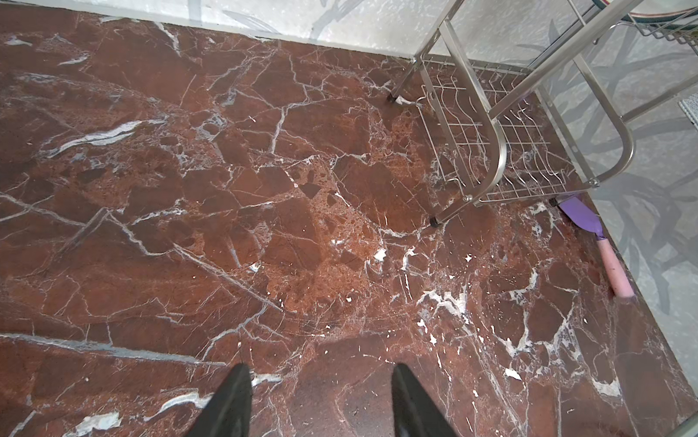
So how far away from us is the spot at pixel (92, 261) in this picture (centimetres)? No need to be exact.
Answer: approximately 27 cm
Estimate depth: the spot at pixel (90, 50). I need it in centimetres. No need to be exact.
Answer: approximately 35 cm
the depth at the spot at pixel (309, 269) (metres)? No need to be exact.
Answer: approximately 0.37 m
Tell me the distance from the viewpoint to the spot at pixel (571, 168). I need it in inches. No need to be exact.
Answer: approximately 27 in
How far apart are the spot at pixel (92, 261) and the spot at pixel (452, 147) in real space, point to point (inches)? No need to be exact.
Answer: approximately 18 in
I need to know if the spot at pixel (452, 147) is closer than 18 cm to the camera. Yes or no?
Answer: no
